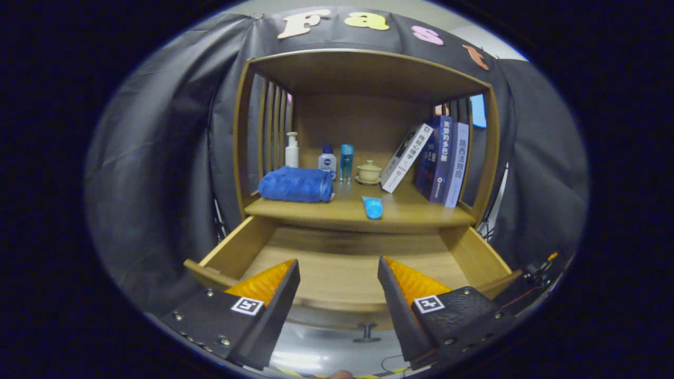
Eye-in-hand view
1. Compute the depth of the lidded cream cup at (x=369, y=172) in camera coordinates.
A. 79.5 cm
B. 54.5 cm
C. 37.4 cm
D. 25.7 cm
B
2. Quick one: the small white bottle at (x=327, y=159) or the wooden drawer at (x=239, y=247), which is farther out from the camera?
A. the small white bottle
B. the wooden drawer
A
3. Tell me the distance from the camera to the rolled blue towel at (x=296, y=185).
A. 64.4 cm
B. 37.1 cm
B
4. What distance is the countertop at (x=347, y=213) from the camera at?
A. 109.4 cm
B. 34.6 cm
C. 74.5 cm
D. 50.7 cm
B
5. How far from the camera would you say point (x=253, y=219) is?
A. 33.3 cm
B. 19.7 cm
A
6. Which lies at a shorter distance from the camera: point (x=333, y=207) or the white pump bottle at (x=291, y=150)?
A. point (x=333, y=207)
B. the white pump bottle at (x=291, y=150)
A
7. dist the small white bottle at (x=327, y=159) to the wooden drawer at (x=239, y=247)?
A. 14.5 cm
B. 41.4 cm
C. 24.5 cm
D. 8.6 cm
B
